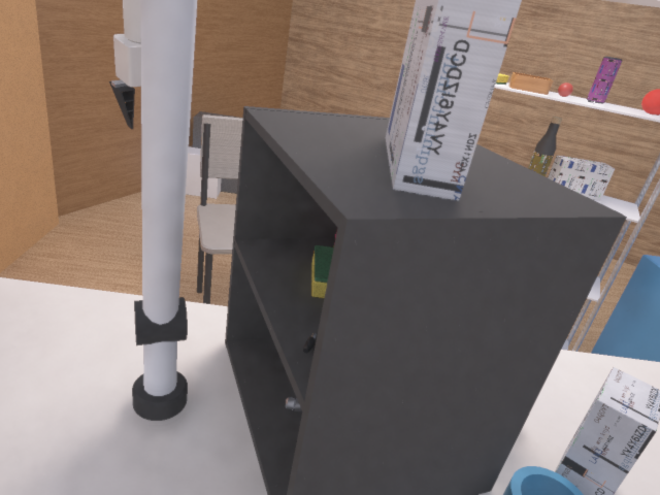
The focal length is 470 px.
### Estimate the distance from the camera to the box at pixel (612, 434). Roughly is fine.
59 centimetres

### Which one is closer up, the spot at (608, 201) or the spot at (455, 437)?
the spot at (455, 437)

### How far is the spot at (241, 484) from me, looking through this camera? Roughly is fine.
59 centimetres

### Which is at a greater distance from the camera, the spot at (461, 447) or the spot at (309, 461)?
the spot at (461, 447)

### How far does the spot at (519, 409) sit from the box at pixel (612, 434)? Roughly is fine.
13 centimetres

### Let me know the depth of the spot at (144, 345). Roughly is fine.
62 centimetres

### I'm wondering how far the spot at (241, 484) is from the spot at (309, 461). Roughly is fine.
17 centimetres

